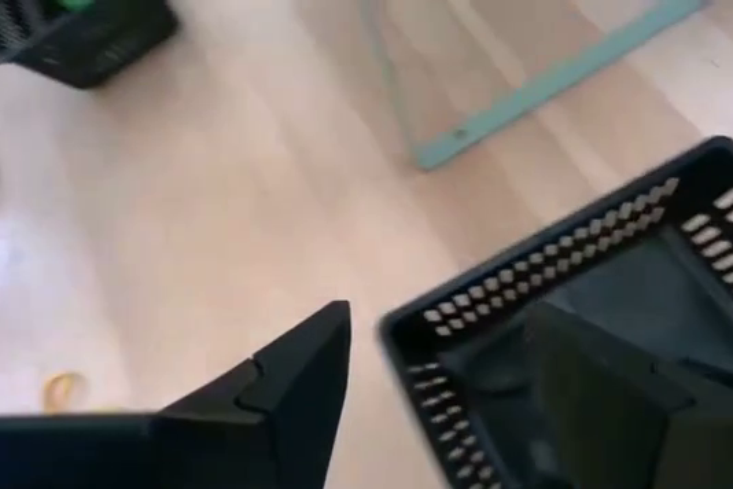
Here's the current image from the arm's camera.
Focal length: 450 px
### In this picture, the black basket located at (76, 46) is left of the gripper or right?
Left

### How far above or below the gripper's pointing line is the black basket located at (76, 46) in the wrist camera image (cm)?
7.5 centimeters up

### How far does the TCP still need to travel forward to reach the level of the black basket located at (76, 46) (cm)?
Roughly 21.4 centimeters

